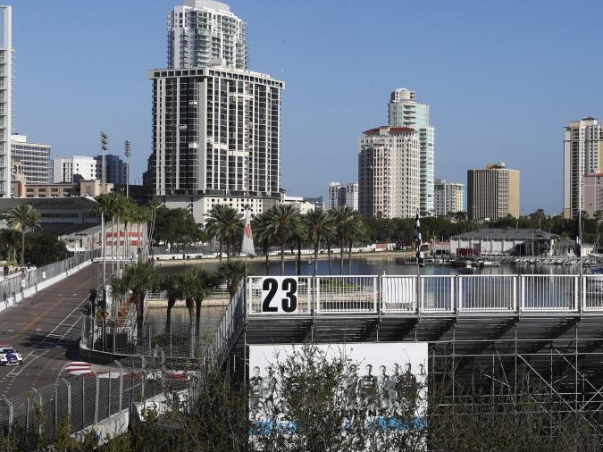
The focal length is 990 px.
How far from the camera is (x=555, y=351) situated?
1100 inches

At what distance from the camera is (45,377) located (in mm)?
43830

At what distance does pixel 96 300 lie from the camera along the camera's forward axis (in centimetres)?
5791

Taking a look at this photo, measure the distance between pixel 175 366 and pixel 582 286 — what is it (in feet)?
66.0

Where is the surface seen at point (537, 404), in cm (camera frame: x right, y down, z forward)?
(476, 361, 2026)

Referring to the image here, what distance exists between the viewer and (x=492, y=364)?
88.6 feet

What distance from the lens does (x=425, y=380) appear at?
67.4 feet

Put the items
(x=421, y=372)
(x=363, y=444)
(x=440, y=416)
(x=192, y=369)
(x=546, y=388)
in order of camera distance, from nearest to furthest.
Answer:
(x=363, y=444) < (x=440, y=416) < (x=421, y=372) < (x=546, y=388) < (x=192, y=369)

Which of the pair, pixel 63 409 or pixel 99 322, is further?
pixel 99 322

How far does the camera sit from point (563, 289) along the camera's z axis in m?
27.4

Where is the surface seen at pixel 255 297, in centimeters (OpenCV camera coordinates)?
(-117, 182, 2489)

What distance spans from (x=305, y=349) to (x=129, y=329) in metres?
40.1

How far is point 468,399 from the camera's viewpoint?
28.1m

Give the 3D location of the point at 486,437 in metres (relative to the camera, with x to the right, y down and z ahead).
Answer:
(3.23, 3.70, 17.48)

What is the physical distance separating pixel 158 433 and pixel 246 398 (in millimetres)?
1665

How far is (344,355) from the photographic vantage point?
832 inches

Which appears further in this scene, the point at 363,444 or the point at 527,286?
the point at 527,286

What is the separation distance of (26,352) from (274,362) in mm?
33171

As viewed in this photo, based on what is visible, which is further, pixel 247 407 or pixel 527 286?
pixel 527 286

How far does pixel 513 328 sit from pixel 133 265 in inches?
1618

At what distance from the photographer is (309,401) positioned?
48.6 ft

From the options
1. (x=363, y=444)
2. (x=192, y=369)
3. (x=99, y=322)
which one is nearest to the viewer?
(x=363, y=444)

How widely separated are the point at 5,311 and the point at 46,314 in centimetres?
350
